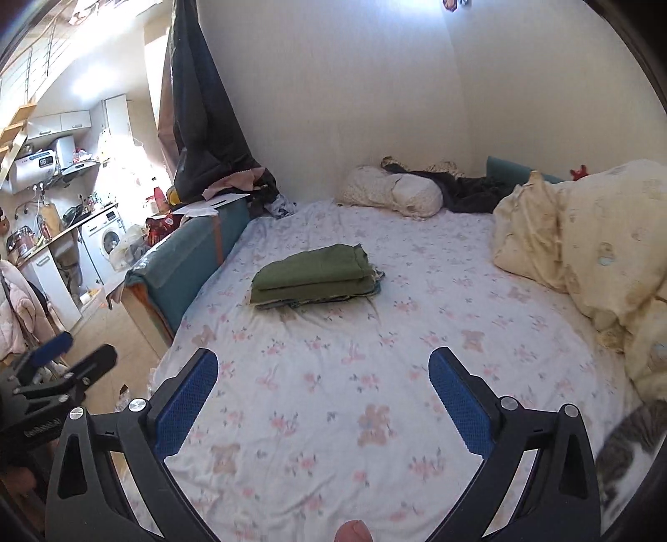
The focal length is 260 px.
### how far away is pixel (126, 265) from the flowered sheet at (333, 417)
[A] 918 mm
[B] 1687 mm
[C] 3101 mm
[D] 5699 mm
[A] 918 mm

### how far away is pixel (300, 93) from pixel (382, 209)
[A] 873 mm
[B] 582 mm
[A] 873 mm

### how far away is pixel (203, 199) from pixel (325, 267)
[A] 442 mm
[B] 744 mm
[B] 744 mm

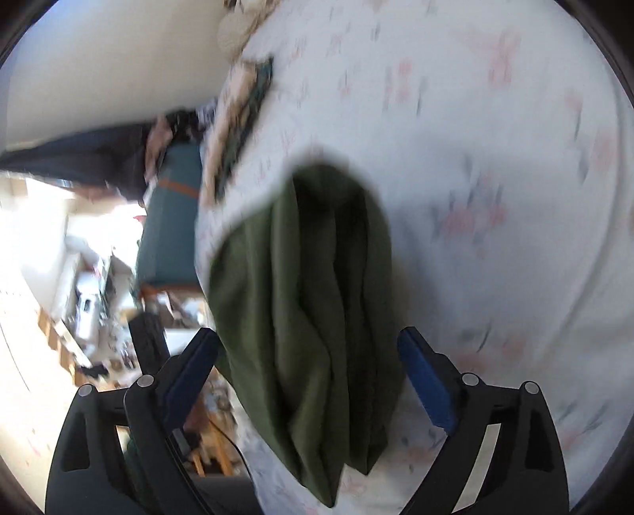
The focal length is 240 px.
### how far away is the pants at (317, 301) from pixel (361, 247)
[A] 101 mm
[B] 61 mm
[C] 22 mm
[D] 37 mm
[D] 37 mm

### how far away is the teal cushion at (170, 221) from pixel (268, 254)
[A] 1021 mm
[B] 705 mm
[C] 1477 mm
[B] 705 mm

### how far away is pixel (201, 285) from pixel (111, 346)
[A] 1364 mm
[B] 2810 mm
[B] 2810 mm

